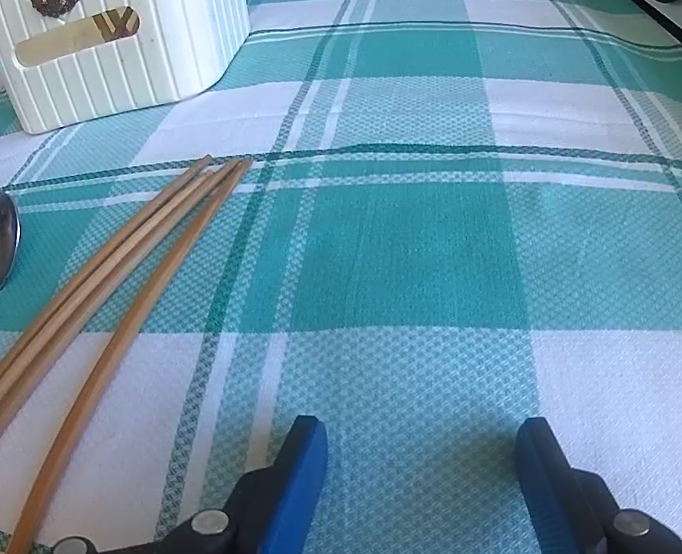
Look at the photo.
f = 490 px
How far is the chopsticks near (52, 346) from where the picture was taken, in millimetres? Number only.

154

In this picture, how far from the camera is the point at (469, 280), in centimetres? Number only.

15.4

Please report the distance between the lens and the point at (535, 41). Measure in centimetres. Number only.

28.5

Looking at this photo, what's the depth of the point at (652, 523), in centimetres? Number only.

6.4

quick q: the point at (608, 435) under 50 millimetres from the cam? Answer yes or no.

No

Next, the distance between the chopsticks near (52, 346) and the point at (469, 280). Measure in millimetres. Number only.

148

